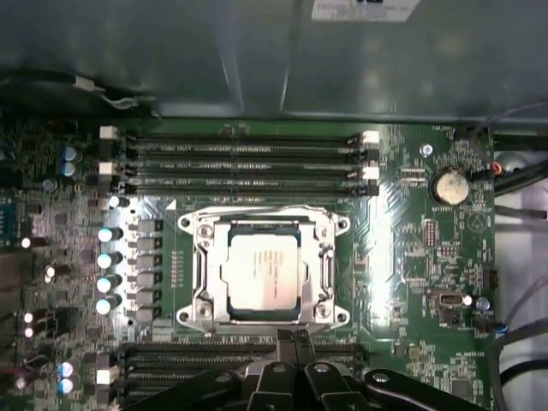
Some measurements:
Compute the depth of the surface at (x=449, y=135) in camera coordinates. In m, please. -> ~0.211 m
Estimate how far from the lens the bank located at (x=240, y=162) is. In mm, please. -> ~203 mm
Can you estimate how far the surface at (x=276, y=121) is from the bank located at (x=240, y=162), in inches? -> ~1.3 in
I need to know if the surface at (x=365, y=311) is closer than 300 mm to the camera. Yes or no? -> Yes
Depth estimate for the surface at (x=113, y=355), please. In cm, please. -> ~18.2 cm
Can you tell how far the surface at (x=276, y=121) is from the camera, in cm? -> ~20.6 cm
